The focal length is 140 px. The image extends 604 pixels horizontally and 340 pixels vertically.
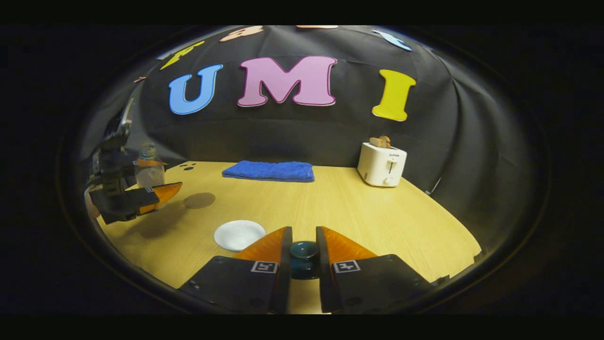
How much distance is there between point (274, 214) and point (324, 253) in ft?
0.753

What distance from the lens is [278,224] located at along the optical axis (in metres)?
0.274

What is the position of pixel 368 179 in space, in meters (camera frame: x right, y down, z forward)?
(0.226, -0.007, 0.453)

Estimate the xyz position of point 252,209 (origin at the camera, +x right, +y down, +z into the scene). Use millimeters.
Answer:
(-116, 75, 315)

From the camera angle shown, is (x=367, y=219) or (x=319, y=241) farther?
(x=367, y=219)

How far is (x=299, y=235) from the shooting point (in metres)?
0.245

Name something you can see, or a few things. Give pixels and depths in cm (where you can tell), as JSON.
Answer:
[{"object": "bottle", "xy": [148, 171]}, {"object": "round brown coaster", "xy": [199, 200], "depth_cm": 32.1}, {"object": "wooden table", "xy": [377, 222], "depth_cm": 27.3}, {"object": "white toaster", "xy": [381, 164], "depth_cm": 40.1}, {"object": "dark teal teacup lid", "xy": [303, 251], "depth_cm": 10.3}, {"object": "folded blue towel", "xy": [269, 171], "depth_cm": 50.9}]

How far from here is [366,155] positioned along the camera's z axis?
0.486 metres

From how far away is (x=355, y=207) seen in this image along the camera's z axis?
335 millimetres

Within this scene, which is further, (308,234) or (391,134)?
(391,134)

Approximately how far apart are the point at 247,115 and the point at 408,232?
679 mm

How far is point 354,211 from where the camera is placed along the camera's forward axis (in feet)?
1.042

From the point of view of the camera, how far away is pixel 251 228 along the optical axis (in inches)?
8.52

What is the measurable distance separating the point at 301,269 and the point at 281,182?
390 mm

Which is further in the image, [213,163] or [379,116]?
[213,163]

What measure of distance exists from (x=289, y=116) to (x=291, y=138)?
0.101 metres

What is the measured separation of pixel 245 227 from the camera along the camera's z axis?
21.7cm

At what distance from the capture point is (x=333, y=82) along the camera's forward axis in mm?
375
